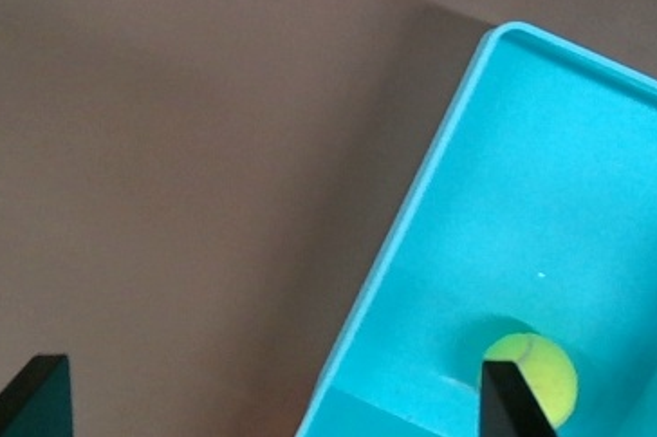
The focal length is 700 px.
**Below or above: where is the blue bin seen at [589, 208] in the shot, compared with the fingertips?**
Above.

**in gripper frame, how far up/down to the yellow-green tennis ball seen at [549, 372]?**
145 millimetres down.

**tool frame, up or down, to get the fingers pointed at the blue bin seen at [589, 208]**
Down.

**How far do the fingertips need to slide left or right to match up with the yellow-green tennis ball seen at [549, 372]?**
164 millimetres right.

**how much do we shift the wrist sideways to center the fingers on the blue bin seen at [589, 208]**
201 millimetres right.

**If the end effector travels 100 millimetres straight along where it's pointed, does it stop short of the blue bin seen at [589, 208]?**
Yes.

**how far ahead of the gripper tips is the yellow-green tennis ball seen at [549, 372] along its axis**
291 millimetres.

